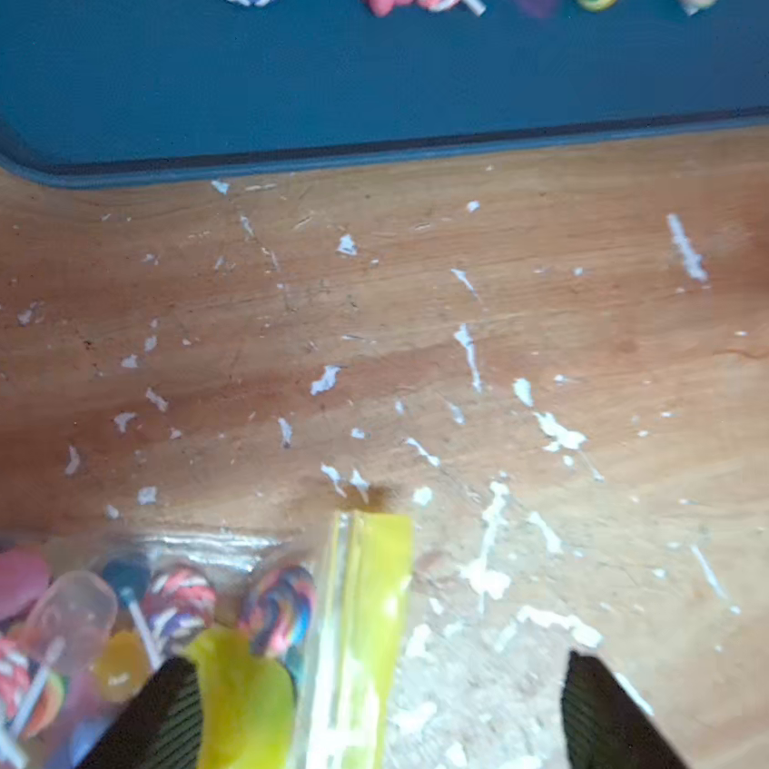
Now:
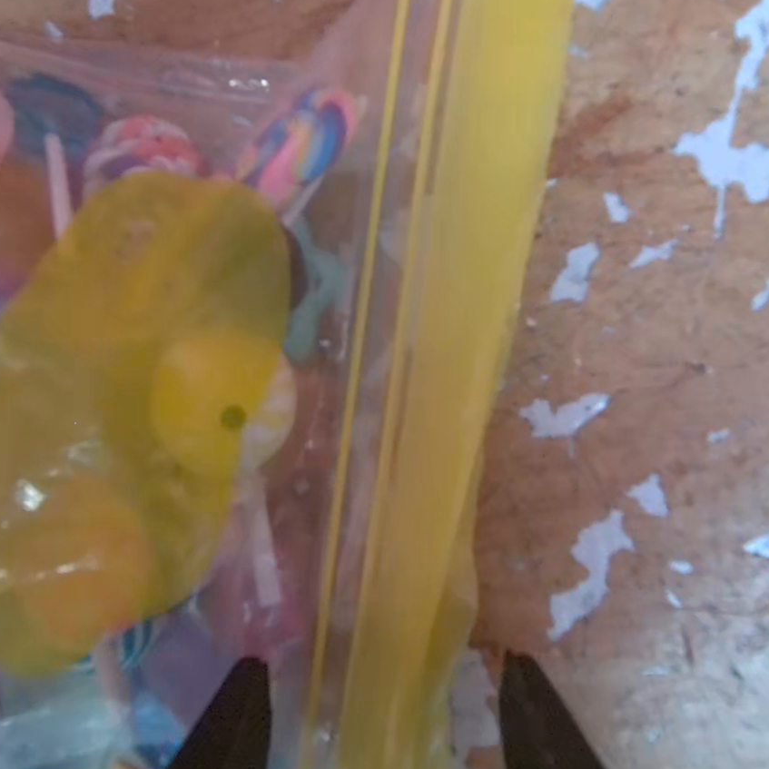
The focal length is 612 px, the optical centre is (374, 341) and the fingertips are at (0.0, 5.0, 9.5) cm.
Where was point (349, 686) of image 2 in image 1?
out of view
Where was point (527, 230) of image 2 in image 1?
[398, 631]
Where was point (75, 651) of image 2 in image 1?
out of view
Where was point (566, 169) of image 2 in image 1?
[412, 587]
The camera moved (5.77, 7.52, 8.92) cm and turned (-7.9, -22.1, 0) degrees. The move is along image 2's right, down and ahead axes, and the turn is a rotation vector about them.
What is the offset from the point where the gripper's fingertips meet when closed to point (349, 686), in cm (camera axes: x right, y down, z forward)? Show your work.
Match in image 1: out of view, so can't triangulate
Estimated depth ≈ 9.9 cm
Right of the camera ≈ -0.4 cm
Down from the camera ≈ 5.2 cm
From the fingertips = (right, down, depth) - fingertips = (-0.4, 5.2, 9.9) - (0.0, 5.0, 9.5) = (-0.4, 0.2, 0.4) cm
Between the fingers? yes
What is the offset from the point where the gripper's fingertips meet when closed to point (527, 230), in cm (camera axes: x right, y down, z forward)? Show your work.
Match in image 1: (398, 631)
Lens distortion: small, but non-square pixels can throw off triangulation
Estimated depth ≈ 9.9 cm
Right of the camera = (x - centre x) × depth / focal length = (527 - 374) × 9.9 / 612 = 2.5 cm
Down from the camera = (y - centre y) × depth / focal length = (230 - 341) × 9.9 / 612 = -1.8 cm
From the fingertips = (right, down, depth) - fingertips = (2.5, -1.8, 9.9) - (0.0, 5.0, 9.5) = (2.5, -6.8, 0.4) cm
Between the fingers? no
